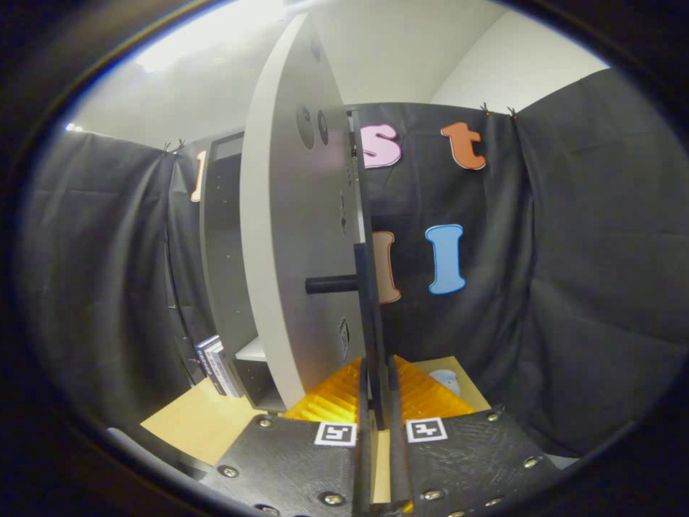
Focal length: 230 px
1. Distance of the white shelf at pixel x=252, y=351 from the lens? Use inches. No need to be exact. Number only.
20
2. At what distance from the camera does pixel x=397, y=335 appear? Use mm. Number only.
853
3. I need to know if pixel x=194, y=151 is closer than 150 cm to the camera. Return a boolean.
True
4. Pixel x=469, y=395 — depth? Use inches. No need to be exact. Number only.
21
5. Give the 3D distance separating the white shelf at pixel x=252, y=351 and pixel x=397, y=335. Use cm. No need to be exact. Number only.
56
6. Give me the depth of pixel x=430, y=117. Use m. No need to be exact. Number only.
0.74
